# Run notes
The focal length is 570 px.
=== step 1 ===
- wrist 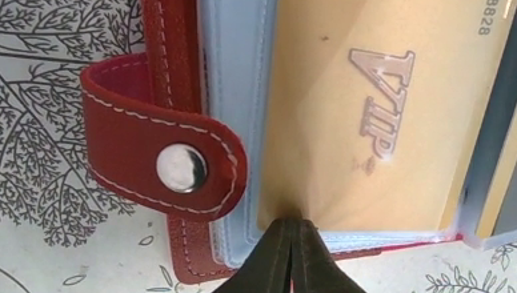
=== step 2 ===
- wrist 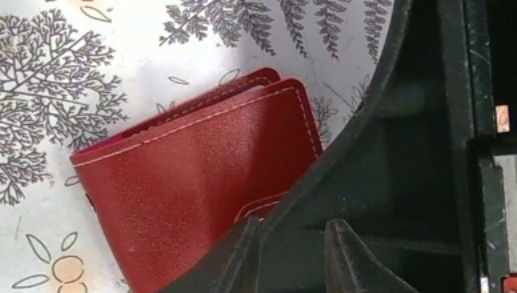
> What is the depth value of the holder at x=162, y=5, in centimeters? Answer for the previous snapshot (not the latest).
Approximately 11.9 centimetres.
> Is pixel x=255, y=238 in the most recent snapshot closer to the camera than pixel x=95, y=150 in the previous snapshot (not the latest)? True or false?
False.
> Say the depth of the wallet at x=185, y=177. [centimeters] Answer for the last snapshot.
Approximately 18.2 centimetres.
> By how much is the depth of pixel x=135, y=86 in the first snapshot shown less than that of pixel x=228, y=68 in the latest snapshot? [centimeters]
7.7 centimetres.
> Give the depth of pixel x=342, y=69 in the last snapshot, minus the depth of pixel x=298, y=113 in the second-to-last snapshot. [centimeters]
8.6 centimetres.
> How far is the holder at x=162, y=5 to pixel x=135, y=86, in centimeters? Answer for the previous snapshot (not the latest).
Approximately 1.8 centimetres.
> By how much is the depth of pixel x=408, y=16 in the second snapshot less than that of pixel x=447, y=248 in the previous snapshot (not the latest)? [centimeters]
4.0 centimetres.
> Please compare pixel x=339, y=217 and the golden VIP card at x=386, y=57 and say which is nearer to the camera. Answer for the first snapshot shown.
The golden VIP card at x=386, y=57.
